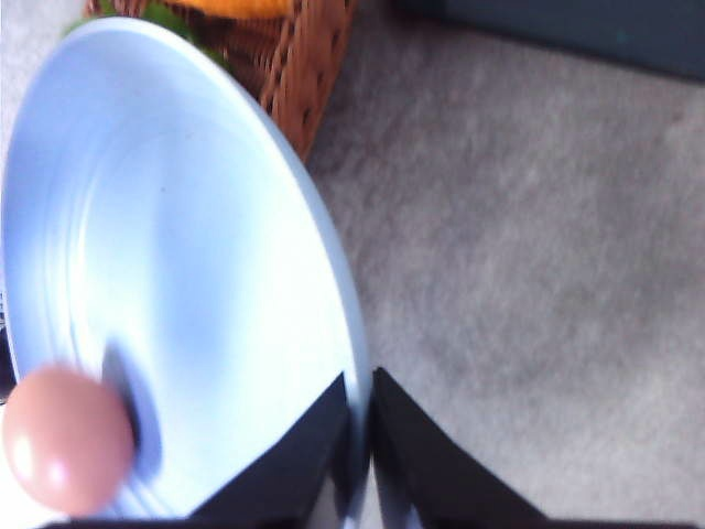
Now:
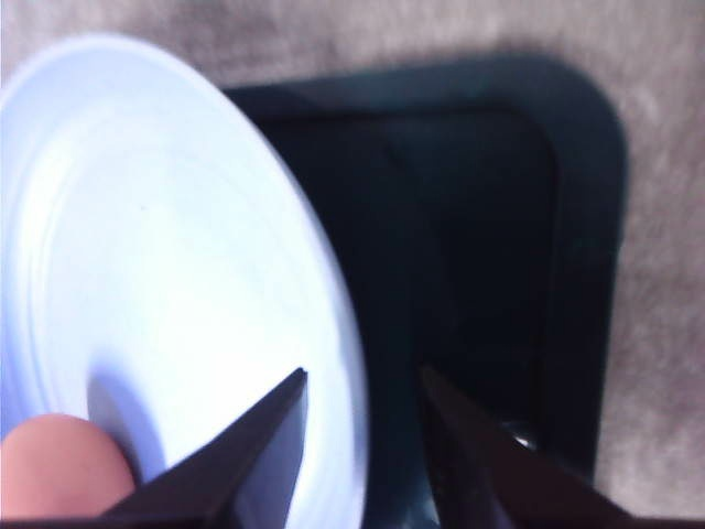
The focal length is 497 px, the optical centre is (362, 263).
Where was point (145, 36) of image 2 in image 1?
out of view
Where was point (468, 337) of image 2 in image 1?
out of view
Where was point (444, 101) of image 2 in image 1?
out of view
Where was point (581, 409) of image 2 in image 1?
out of view
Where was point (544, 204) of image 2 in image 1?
out of view
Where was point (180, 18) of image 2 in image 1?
out of view
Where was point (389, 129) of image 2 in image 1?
out of view
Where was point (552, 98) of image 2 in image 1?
out of view
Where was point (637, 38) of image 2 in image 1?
out of view
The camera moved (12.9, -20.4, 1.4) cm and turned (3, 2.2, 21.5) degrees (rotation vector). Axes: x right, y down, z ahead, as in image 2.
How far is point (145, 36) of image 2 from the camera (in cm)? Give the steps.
Same point in image 1: out of view, so can't triangulate
Estimated depth ≈ 16.8 cm
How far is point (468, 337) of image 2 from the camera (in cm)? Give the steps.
Same point in image 1: out of view, so can't triangulate
Estimated depth ≈ 12.0 cm
